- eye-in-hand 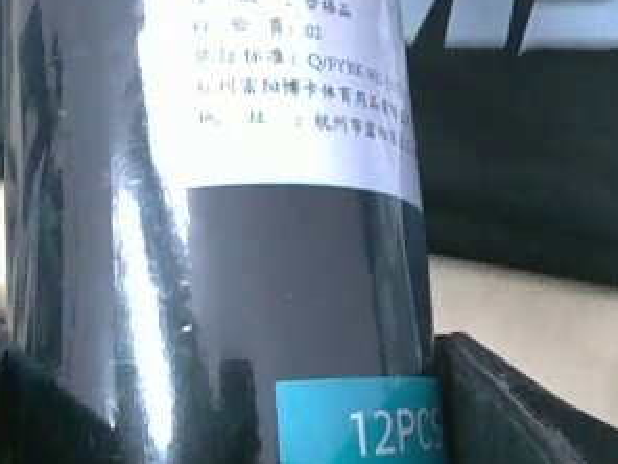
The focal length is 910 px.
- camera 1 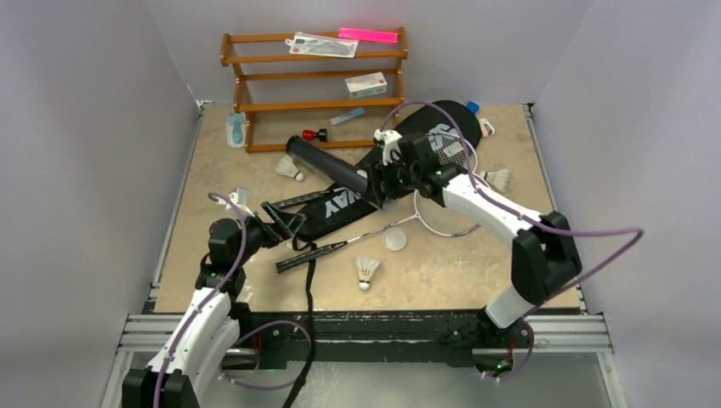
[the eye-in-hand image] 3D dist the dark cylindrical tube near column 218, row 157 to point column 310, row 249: 1.7 centimetres.
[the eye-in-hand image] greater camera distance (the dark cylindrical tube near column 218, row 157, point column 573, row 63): Point column 573, row 63.
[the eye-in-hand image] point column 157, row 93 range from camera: 11.9 centimetres.
